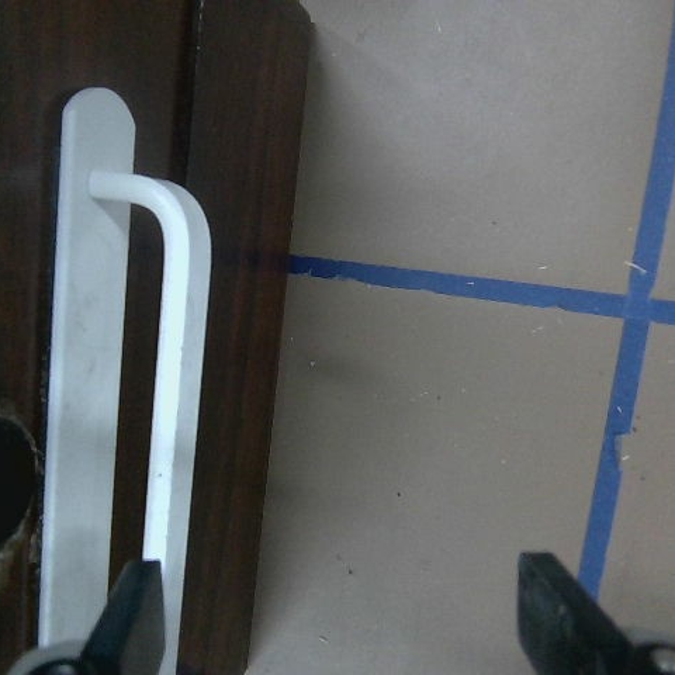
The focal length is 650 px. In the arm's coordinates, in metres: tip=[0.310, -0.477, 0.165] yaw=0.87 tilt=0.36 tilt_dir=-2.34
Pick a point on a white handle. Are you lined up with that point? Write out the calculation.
White handle: pixel (99, 189)
Spot straight below the gripper: (432, 435)
Error right in the picture ≈ -0.061 m
Error up in the picture ≈ 0.097 m
Picture right, in the arm's axes = (cos(yaw), sin(yaw)) = (cos(0.87), sin(0.87)) = (0.645, 0.764)
Picture up, in the arm's axes = (-sin(yaw), cos(yaw)) = (-0.764, 0.645)
Move = error right × picture right + error up × picture up = -0.061 × (0.645, 0.764) + 0.097 × (-0.764, 0.645) = (-0.113, 0.016) m
New position = tip + move = (0.310, -0.477) + (-0.113, 0.016) = (0.197, -0.461) m
Distance to move = √((-0.113)² + 0.016²) = 0.114 m
Lined up (within 0.02 m)? 0.114 ≥ 0.02, so no
